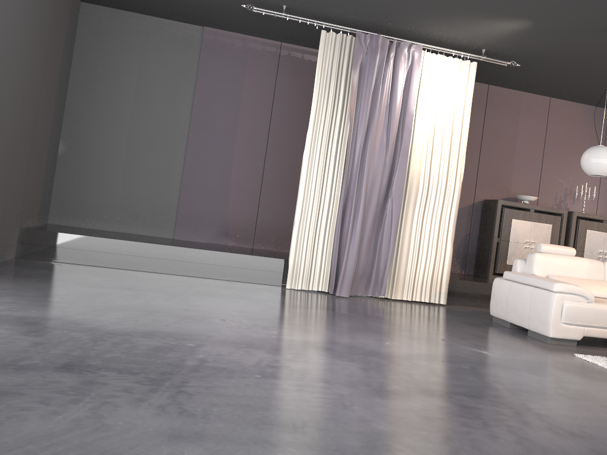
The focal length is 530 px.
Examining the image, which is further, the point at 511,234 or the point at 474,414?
the point at 511,234

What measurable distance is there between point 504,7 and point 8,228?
201 inches

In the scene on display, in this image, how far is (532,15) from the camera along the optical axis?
502 cm

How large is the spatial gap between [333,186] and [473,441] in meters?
3.87

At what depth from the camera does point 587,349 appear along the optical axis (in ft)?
14.7

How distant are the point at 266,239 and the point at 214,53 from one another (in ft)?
8.04

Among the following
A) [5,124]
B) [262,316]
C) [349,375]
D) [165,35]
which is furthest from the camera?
[165,35]

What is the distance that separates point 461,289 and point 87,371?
487 cm

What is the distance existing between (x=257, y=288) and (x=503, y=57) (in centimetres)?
396

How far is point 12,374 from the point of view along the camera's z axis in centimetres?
213

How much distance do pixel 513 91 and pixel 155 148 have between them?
5.02 metres

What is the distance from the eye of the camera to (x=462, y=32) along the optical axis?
5668mm

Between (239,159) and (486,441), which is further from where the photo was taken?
(239,159)

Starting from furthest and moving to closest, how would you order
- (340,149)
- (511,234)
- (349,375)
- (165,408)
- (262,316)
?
1. (511,234)
2. (340,149)
3. (262,316)
4. (349,375)
5. (165,408)

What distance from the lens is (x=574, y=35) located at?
5366 mm

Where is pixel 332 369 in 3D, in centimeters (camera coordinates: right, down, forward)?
(16, 90, 281)

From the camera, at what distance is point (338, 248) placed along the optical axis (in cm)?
558

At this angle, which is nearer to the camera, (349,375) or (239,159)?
(349,375)

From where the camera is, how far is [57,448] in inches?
62.3

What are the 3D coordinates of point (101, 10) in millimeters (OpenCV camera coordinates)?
(-2453, -2318, 6381)

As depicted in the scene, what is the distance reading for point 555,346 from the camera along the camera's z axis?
439 cm

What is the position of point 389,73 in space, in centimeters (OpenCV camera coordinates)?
(94, -140, 573)

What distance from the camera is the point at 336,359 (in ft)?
9.97
